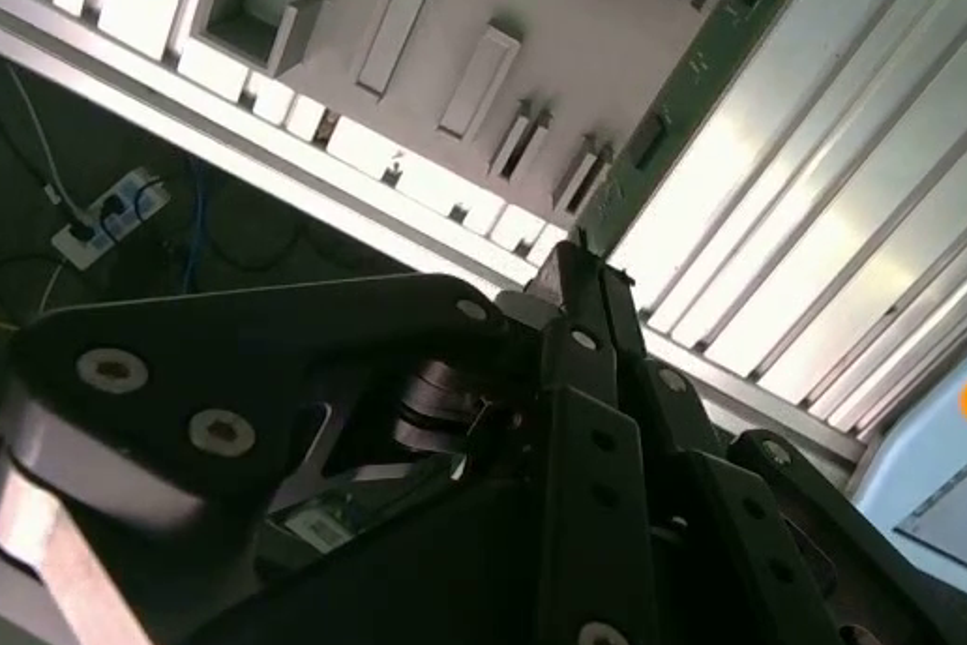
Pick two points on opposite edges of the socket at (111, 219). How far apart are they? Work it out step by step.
Physical size ≈ 7.5 cm
Edge pixels: (95, 200), (125, 235)
Apparent size = √((125 - 95)² + (235 - 200)²) = 46 px
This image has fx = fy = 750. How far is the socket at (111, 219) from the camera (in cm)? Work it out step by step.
Distance from the camera = focal length · physical size / apparent size = 750 · 7.5 / 46 = 122.3 cm
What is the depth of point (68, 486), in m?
0.071
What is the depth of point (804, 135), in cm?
36.9
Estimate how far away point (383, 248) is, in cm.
40.8
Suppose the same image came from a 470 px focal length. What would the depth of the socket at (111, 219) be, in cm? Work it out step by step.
Distance from the camera = focal length · physical size / apparent size = 470 · 7.5 / 46 = 76.6 cm
